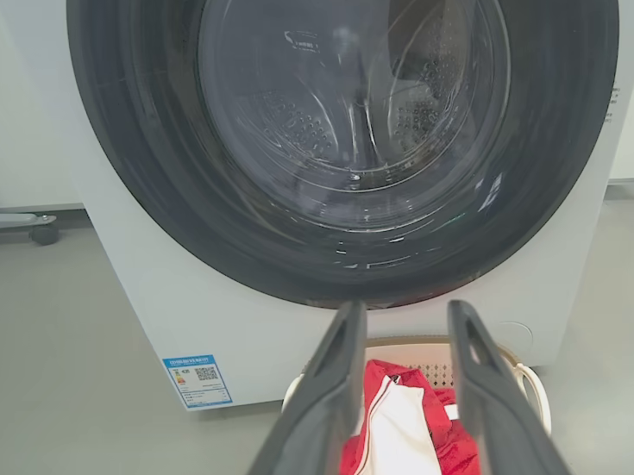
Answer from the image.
### please estimate depth for the spot at (x=425, y=237)
463 mm

### Need depth of the spot at (x=273, y=209) from the camera.
479 mm

### How far away from the viewer does the spot at (x=247, y=263) sit?
499 mm

### Compute the depth of the spot at (x=246, y=267) in camera coordinates.
499 mm

### Quick check: how far is the spot at (x=218, y=61) from the spot at (x=247, y=263)?
208 mm

